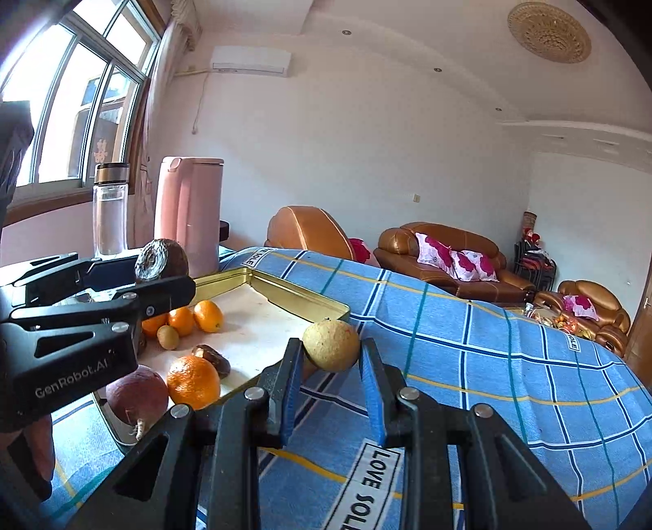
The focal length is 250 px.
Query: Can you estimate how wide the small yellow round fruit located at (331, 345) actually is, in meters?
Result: ~0.026 m.
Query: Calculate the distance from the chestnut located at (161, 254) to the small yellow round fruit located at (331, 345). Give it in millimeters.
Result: ~112 mm.
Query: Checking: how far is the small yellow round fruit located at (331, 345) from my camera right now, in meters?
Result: ~0.109 m.
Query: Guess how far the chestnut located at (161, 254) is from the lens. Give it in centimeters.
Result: ~12.5 cm.
